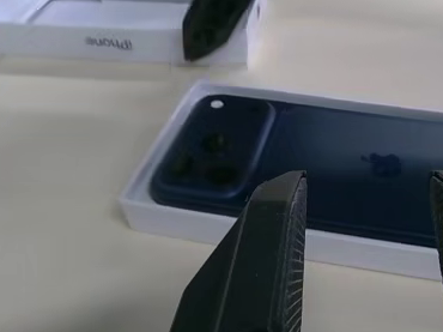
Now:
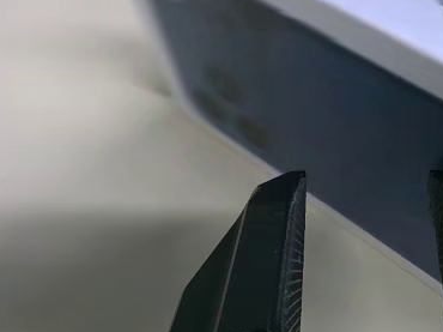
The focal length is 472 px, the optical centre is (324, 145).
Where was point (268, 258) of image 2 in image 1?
on the gripper
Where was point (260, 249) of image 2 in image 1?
on the gripper
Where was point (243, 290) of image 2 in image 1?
on the gripper
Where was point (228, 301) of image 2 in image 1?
on the gripper
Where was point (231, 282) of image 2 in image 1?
on the gripper
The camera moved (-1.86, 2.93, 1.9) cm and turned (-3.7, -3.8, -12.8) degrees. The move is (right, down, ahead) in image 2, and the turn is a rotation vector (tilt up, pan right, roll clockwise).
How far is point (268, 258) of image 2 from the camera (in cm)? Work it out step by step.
Match in image 1: it moves with the camera, so can't triangulate
Depth by eye ≈ 6.6 cm
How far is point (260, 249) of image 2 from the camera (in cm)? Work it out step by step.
Match in image 1: it moves with the camera, so can't triangulate
Depth by eye ≈ 6.7 cm
